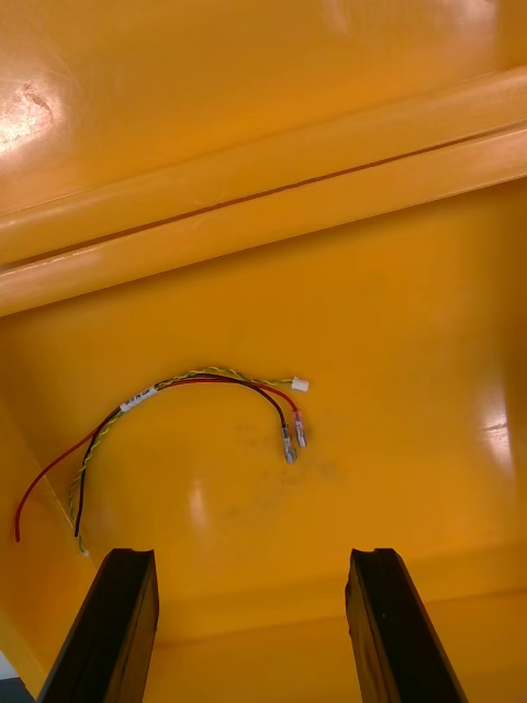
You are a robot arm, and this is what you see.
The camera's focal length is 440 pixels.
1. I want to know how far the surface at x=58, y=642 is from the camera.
Roughly 24.5 cm.
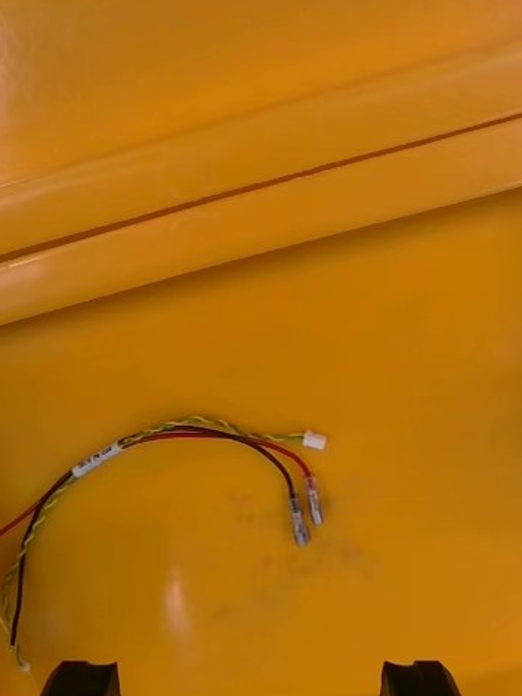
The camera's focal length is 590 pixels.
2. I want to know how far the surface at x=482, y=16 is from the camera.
Roughly 19.0 cm.
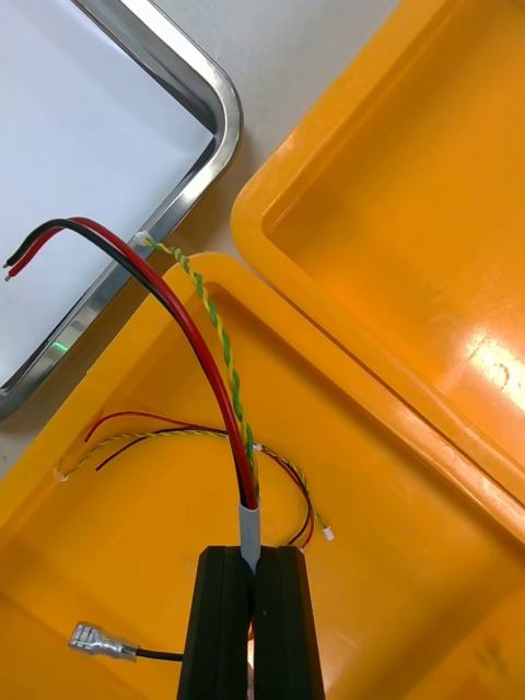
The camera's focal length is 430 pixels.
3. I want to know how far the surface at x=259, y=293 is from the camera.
Roughly 21.4 cm.
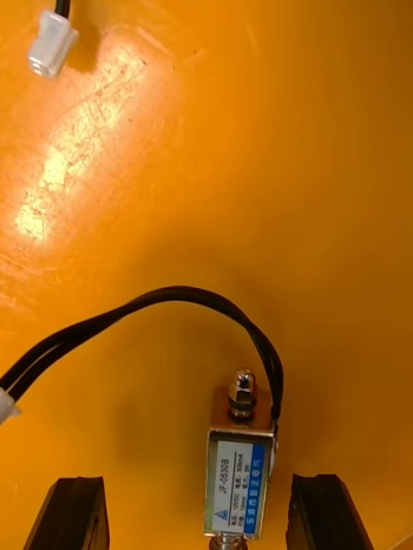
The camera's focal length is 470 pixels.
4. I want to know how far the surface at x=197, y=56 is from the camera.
Roughly 8.0 cm.
